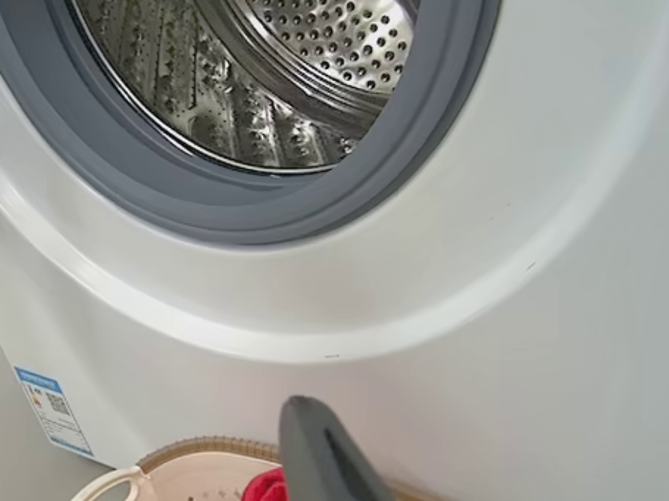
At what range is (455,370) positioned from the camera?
422 millimetres

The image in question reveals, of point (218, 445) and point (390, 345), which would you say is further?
point (218, 445)

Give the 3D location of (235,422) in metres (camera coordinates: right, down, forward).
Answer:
(-0.072, 0.131, 0.541)

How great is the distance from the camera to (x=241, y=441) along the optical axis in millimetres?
538

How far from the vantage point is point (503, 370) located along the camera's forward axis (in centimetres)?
40.9

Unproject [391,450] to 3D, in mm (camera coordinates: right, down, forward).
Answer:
(34, 127, 477)

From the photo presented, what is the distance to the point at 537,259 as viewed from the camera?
1.212 ft

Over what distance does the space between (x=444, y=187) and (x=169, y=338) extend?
23.6cm

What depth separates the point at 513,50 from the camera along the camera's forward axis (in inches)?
13.48

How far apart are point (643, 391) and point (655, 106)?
0.138 meters

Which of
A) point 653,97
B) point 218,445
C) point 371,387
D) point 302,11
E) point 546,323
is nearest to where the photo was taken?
point 653,97

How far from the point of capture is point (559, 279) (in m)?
0.368

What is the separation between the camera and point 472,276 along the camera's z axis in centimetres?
40.2

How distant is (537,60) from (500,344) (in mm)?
140

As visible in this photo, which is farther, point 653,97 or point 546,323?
point 546,323

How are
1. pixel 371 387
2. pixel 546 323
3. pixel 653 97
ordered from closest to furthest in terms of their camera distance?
pixel 653 97 → pixel 546 323 → pixel 371 387

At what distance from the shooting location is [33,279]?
0.563 metres

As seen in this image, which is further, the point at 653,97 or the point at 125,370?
the point at 125,370

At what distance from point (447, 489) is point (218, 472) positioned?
167 mm

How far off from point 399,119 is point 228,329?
206mm

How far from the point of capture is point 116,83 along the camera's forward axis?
52.4cm

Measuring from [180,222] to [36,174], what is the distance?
129mm

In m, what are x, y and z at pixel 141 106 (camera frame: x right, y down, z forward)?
(-0.142, -0.108, 0.533)
